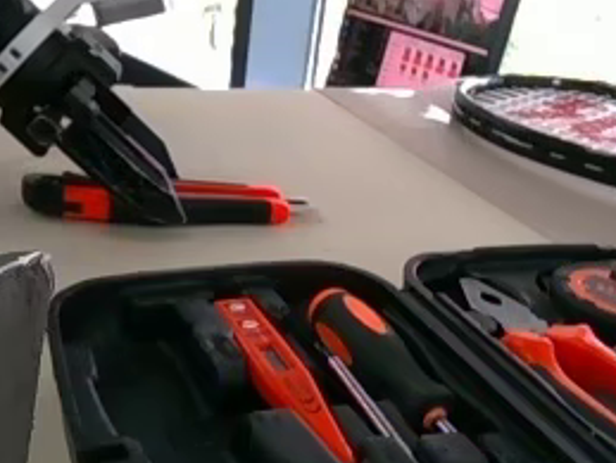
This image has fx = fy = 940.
| d_depth(point column 379, row 34, point column 431, row 333) | 0.785m |
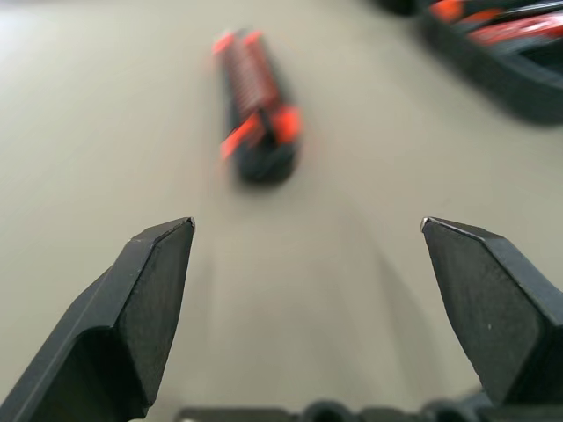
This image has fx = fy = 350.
| d_depth(the knife at pixel column 257, row 115, point column 326, row 294) | 0.040m |
